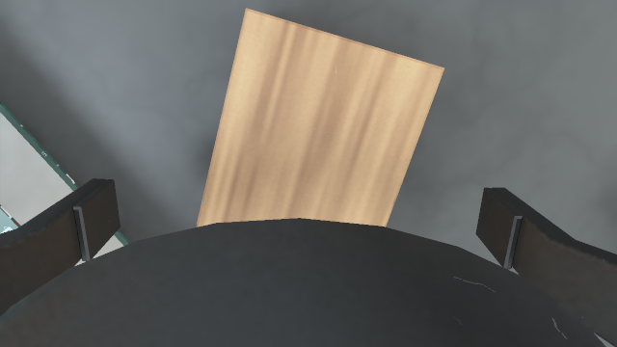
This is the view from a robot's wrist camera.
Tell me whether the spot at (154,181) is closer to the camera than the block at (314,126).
No.

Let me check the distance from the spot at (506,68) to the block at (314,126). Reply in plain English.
The estimated distance from the block at (314,126) to the spot at (506,68) is 6.5 cm.

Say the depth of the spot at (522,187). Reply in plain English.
The spot at (522,187) appears at a camera distance of 13.9 cm.

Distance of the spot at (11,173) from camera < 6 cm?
No.

